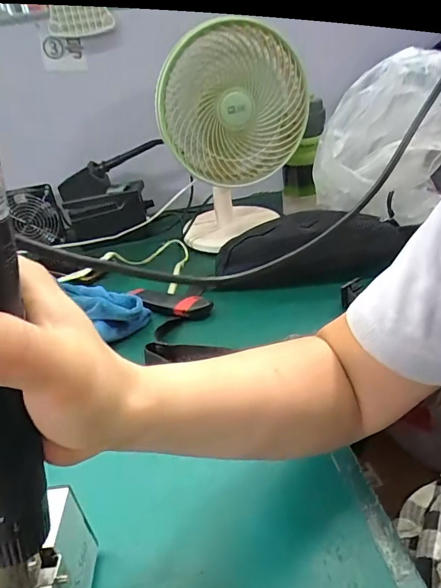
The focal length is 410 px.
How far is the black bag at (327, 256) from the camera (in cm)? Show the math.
Edges: (215, 258), (411, 236)
Real size ≈ 30.0 cm
Apparent size = √((411 - 215)² + (258 - 236)²) = 197 px
Depth = focal length × real size / apparent size = 410 × 30.0 / 197 = 62.4 cm
